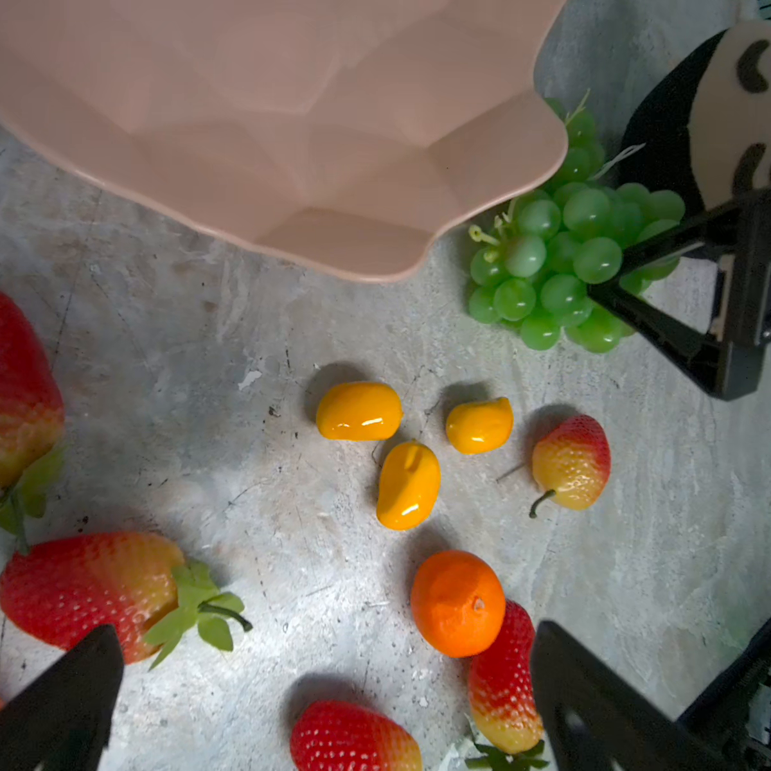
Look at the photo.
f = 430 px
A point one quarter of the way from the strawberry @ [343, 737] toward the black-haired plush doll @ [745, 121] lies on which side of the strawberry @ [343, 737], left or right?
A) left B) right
B
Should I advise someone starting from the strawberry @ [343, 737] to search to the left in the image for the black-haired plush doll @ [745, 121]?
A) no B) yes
A
